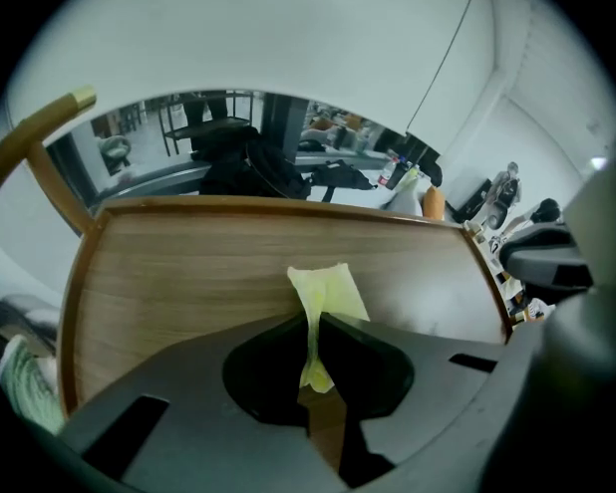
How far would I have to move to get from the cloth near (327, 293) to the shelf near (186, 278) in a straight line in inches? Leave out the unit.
4.5
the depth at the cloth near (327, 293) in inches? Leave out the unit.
4.7
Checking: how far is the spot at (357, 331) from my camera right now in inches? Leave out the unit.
2.7
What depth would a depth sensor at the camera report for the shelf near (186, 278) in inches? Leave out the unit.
3.9
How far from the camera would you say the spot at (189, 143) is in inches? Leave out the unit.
26.9
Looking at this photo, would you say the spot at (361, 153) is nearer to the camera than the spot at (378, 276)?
No.
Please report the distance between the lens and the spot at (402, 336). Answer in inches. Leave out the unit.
2.3
